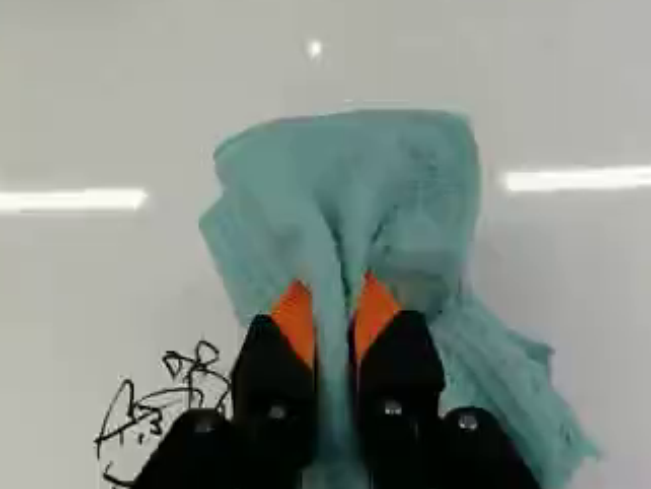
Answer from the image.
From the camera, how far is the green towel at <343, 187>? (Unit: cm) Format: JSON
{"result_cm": 16}
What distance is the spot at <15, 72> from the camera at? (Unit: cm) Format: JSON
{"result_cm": 35}
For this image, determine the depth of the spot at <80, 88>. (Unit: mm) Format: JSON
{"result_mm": 337}
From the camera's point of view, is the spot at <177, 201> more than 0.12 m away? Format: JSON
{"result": true}
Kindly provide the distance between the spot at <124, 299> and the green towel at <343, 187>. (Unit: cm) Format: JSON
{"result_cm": 18}
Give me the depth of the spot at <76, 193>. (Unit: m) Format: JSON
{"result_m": 0.31}
